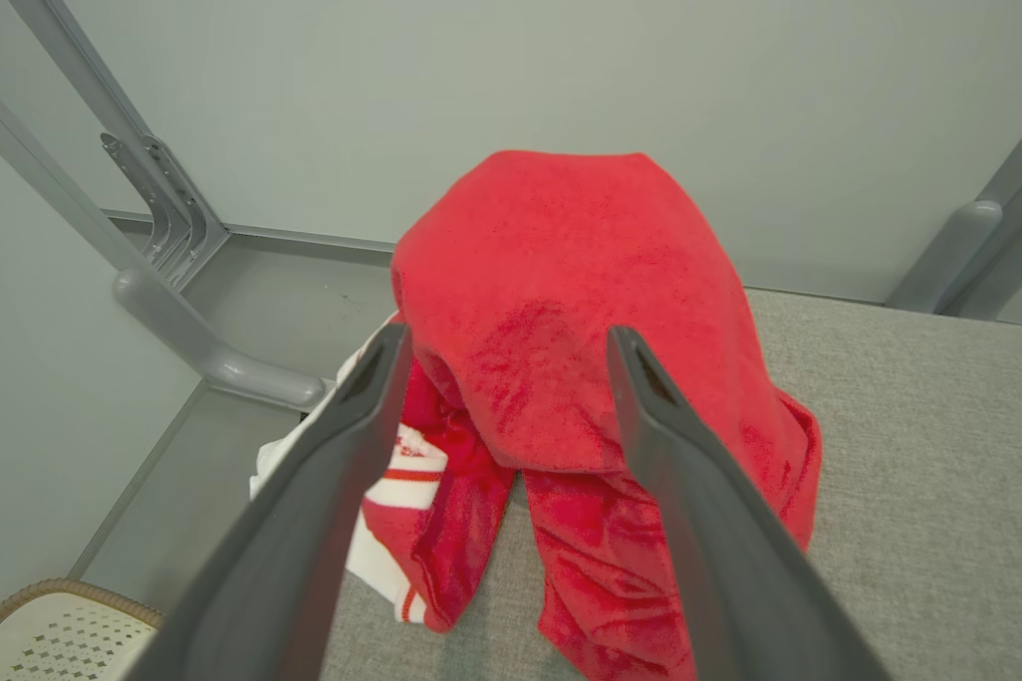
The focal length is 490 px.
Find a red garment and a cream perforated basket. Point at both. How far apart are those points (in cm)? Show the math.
Red garment: pixel (555, 270), depth ≈ 14.5 cm
Cream perforated basket: pixel (40, 644), depth ≈ 41.7 cm
Difference across the image ≈ 53.6 cm
Depth difference = 41.7 - 14.5 = 27.2 cm
Distance = sqrt(difference across the image^2 + depth difference^2) = sqrt(53.6^2 + 27.2^2) = 60.1 cm
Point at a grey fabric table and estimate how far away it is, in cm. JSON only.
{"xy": [951, 451], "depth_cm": 18.2}
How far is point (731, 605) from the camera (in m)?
0.055
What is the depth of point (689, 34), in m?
0.400
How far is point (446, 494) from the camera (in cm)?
16.9
